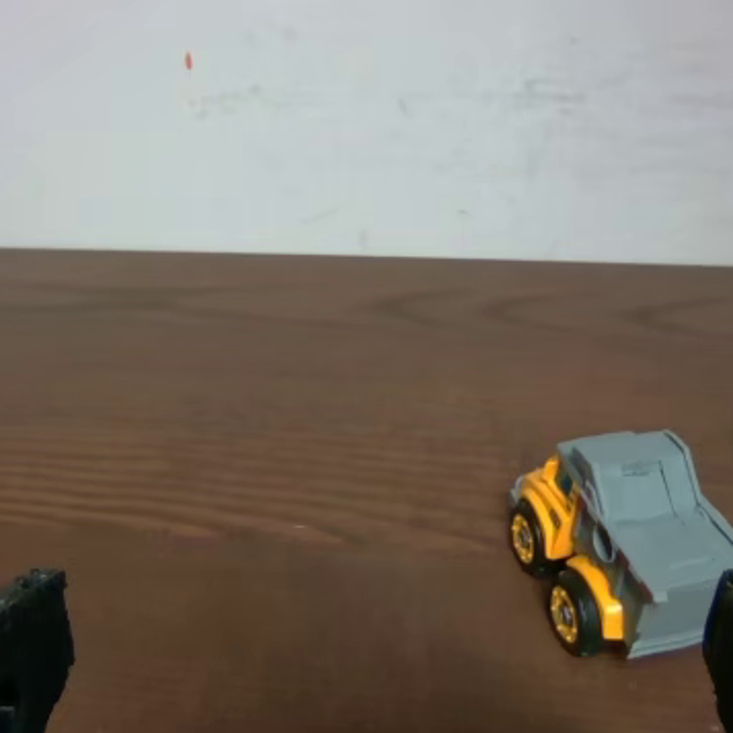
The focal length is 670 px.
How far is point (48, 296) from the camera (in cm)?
56.3
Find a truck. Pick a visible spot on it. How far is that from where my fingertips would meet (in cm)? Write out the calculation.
Where the fingertips would meet: pixel (372, 606), depth: about 9.5 cm
Truck: pixel (631, 547), depth: about 24.1 cm
Forward = object depth - fingertip depth = 24.1 - 9.5 = 14.6 cm
Right of the fingertips: about 9.2 cm
Down from the fingertips: about 3.0 cm
Distance = sqrt(forward^2 + right^2 + down^2) = sqrt(14.6^2 + 9.2^2 + 3.0^2) = 17.5 cm
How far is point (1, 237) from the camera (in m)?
0.651
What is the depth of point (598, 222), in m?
0.583
